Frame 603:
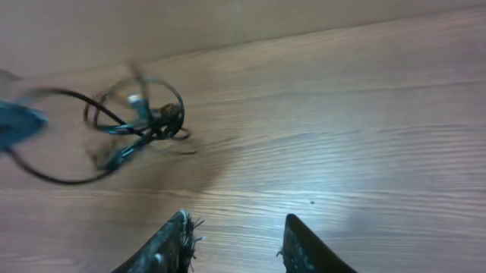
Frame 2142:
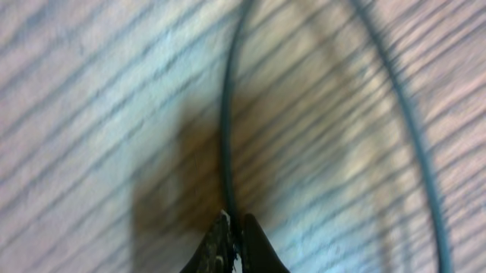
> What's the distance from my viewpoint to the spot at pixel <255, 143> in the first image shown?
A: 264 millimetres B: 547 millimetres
B: 547 millimetres
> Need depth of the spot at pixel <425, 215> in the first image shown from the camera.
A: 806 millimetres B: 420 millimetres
B: 420 millimetres
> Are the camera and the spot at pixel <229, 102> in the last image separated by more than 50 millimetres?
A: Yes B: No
A: Yes
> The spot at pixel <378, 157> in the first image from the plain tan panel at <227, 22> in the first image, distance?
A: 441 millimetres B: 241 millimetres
A: 441 millimetres
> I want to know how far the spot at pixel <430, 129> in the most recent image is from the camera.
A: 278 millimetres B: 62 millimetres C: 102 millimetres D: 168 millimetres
C: 102 millimetres
